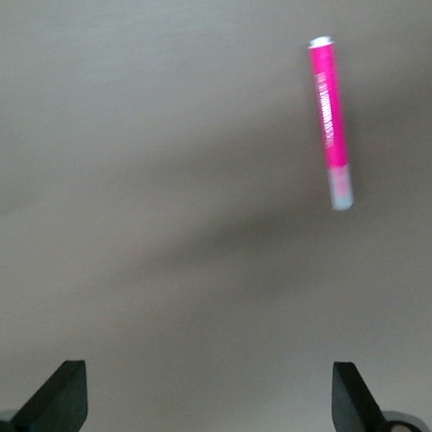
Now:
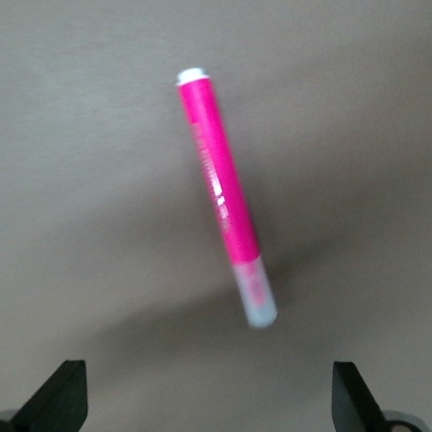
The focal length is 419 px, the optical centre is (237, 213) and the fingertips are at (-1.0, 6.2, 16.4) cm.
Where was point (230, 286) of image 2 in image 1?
[324, 182]
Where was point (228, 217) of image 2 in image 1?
[333, 136]
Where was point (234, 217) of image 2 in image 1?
[336, 137]
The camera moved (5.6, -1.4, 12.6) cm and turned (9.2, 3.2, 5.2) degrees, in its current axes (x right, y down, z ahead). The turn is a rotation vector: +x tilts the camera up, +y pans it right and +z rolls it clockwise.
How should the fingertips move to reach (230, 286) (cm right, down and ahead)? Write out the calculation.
Same point in image 1: (324, 182)
Lens distortion: small
With the camera's turn undone = (324, 182) rotated by (-9.2, -3.2, -5.2) degrees = (300, 243)
Parallax in x = 300 − 230 = 70 px
Pixels from centre = 300 − 237 = 63 px
Depth = (focal length × move right − pixels from centre × move ahead) ÷ parallax = (419 × 5.6 − 63 × 12.6) ÷ 70 = (2346.4 − 793.8) ÷ 70 = 1552.6 ÷ 70 = 22.2 cm
Right of the camera = (x − centre x) × depth ÷ focal length = (230 − 237) × 22.2 ÷ 419 = -0.4 cm
Down from the camera = (y − centre y) × depth ÷ focal length = (286 − 213) × 22.2 ÷ 419 = 3.9 cm
Offset = (right, down, depth) − fingertips = (-0.4, 3.9, 22.2) − (-1.0, 6.2, 16.4) = (0.6, -2.3, 5.8) cm
Between the fingers? no
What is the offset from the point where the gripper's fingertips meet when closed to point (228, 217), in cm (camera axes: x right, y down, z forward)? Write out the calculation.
Same point in image 1: (333, 136)
Lens distortion: small
With the camera's turn undone = (333, 136) rotated by (-9.2, -3.2, -5.2) degrees = (303, 197)
Parallax in x = 303 − 228 = 75 px
Pixels from centre = 303 − 237 = 66 px
Depth = (focal length × move right − pixels from centre × move ahead) ÷ parallax = (419 × 5.6 − 66 × 12.6) ÷ 75 = (2346.4 − 831.6) ÷ 75 = 1514.8 ÷ 75 = 20.2 cm
Right of the camera = (x − centre x) × depth ÷ focal length = (228 − 237) × 20.2 ÷ 419 = -0.4 cm
Down from the camera = (y − centre y) × depth ÷ focal length = (217 − 213) × 20.2 ÷ 419 = 0.2 cm
Offset = (right, down, depth) − fingertips = (-0.4, 0.2, 20.2) − (-1.0, 6.2, 16.4) = (0.6, -6.0, 3.8) cm
Between the fingers? no
